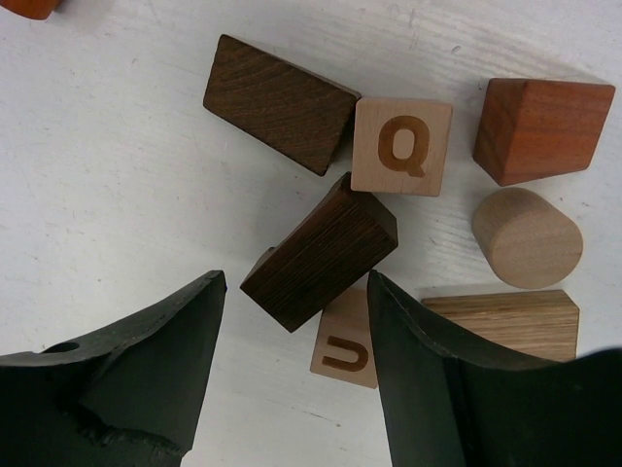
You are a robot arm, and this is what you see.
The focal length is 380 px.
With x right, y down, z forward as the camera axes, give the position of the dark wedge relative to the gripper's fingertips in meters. -0.006, -0.066, -0.011
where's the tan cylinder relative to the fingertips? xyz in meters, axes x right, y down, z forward 0.079, -0.018, -0.023
